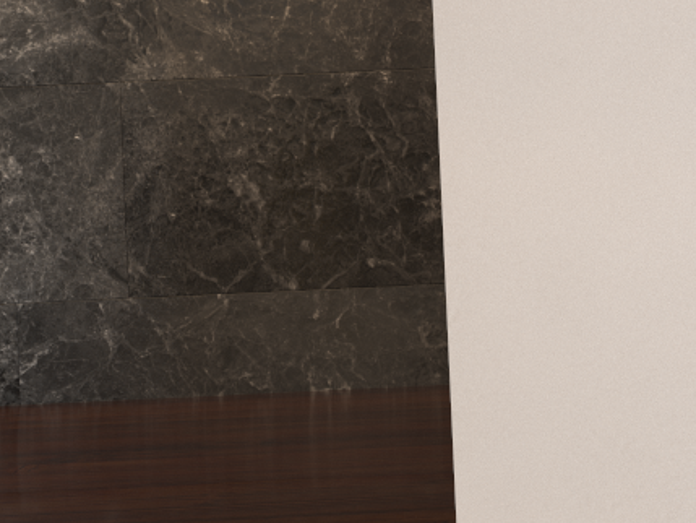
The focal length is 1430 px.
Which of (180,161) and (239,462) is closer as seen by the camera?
(239,462)

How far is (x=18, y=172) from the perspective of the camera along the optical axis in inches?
74.5

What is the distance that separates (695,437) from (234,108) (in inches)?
42.5

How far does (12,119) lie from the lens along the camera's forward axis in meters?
1.89

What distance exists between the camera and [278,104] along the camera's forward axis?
1857mm

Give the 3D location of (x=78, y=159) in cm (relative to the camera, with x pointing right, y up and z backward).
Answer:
(-35, 13, -188)

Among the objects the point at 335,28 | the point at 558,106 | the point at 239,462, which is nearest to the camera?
the point at 558,106

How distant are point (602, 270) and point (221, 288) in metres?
1.05

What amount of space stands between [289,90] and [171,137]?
0.54 feet

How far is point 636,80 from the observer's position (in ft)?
2.88

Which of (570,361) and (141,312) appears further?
(141,312)

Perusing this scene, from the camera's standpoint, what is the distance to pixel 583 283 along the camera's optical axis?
89cm

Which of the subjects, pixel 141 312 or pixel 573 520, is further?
pixel 141 312

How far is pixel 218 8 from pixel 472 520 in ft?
3.60

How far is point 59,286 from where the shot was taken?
1.90 metres

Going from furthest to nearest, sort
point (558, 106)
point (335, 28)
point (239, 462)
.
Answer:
point (335, 28) → point (239, 462) → point (558, 106)

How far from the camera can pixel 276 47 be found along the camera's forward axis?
1851 mm

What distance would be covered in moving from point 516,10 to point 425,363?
3.40 feet

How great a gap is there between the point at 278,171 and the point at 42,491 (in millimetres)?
584

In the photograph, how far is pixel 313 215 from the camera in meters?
1.87

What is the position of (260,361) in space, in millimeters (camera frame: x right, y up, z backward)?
(-111, -127, -1888)

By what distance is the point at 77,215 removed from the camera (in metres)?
1.89

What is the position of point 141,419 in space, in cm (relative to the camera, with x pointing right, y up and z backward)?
(-24, -19, -176)
